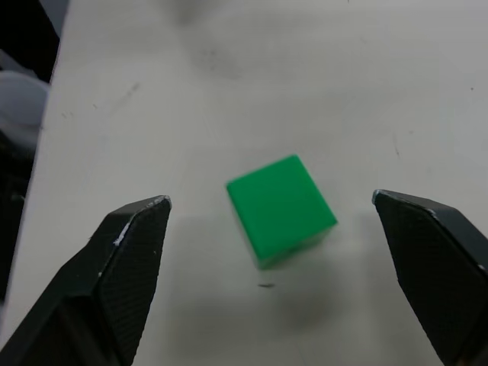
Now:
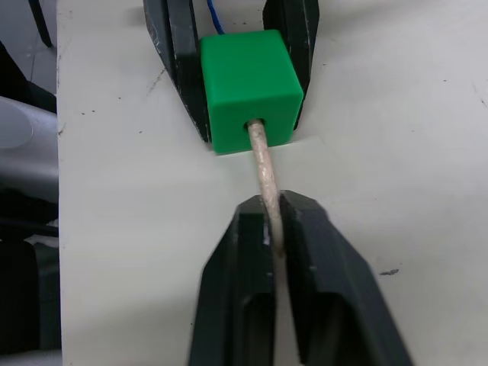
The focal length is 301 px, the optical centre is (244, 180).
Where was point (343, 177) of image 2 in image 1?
hidden
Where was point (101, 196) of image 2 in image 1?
[64, 187]
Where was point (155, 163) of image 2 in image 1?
[111, 167]
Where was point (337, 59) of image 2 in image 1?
[285, 97]
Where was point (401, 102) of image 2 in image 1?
[329, 144]
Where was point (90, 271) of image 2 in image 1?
[41, 245]
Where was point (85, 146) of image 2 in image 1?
[61, 144]
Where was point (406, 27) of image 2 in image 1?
[356, 75]
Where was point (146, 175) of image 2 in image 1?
[101, 176]
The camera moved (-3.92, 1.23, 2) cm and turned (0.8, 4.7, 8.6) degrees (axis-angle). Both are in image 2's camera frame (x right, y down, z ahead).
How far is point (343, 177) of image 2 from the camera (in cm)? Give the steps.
Same point in image 1: hidden, so can't triangulate
Depth ≈ 10.7 cm
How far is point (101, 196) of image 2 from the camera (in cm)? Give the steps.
Same point in image 1: (64, 187)
Lens distortion: small
Without the rotation = (64, 187) rotated by (-0.8, -4.7, -8.6) degrees = (32, 222)
Shift in x = 32 - 101 = -69 px
Pixels from centre = 32 - 244 = -212 px
Depth = (focal length * move right - pixels from centre * move ahead) / shift = (301 * (-3.92) - (-212) * 2) / (-69) = (-1179.92 - (-424)) / (-69) = -755.92 / (-69) = 11.0 cm
